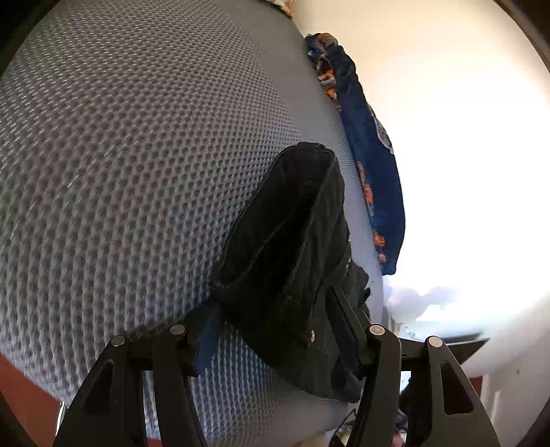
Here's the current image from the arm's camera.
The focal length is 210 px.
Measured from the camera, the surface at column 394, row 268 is 72.9 cm away.
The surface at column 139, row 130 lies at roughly 8.2 cm from the camera.
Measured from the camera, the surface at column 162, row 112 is 9.2 cm away.
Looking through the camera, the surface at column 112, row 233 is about 7.2 cm away.
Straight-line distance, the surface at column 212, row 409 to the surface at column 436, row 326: 163.0 cm.
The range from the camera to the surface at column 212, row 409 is 9.7 cm.
